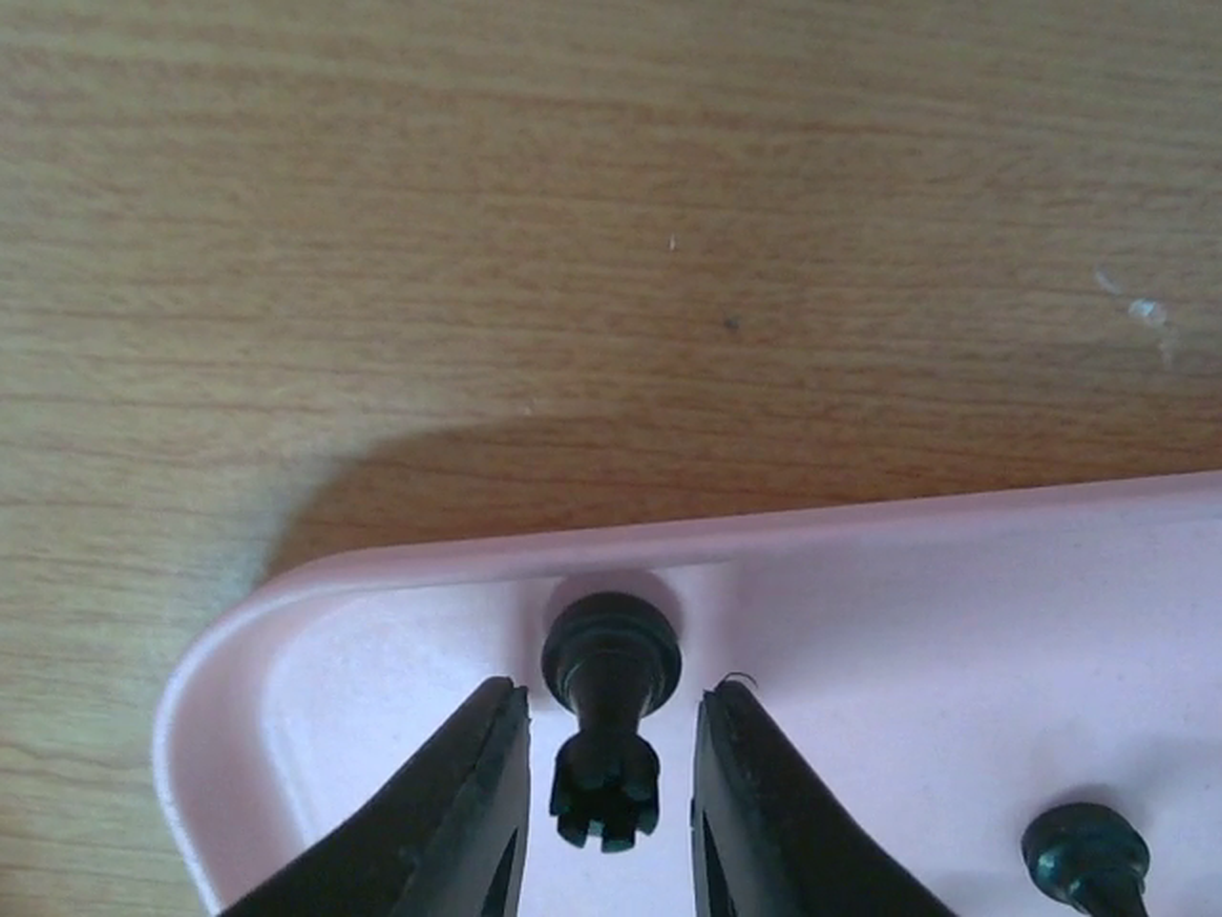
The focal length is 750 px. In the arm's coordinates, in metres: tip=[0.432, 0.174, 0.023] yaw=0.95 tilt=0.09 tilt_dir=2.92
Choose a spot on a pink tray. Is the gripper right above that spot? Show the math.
Pink tray: pixel (978, 660)
Going straight down, the gripper lands at: (620, 722)
Offset right in the image ≈ 0.046 m
Offset up in the image ≈ 0.006 m
Image right, in the arm's axes = (cos(yaw), sin(yaw)) = (cos(0.95), sin(0.95)) = (0.582, 0.813)
Image up, in the arm's axes = (-sin(yaw), cos(yaw)) = (-0.813, 0.582)
Move = offset right × image right + offset up × image up = 0.046 × (0.582, 0.813) + 0.006 × (-0.813, 0.582) = (0.022, 0.041) m
Goal = tip + move = (0.432, 0.174) + (0.022, 0.041) = (0.454, 0.215) m
Length of the move = √(0.022² + 0.041²) = 0.047 m
Lined up (within 0.02 m)? 0.047 ≥ 0.02, so no
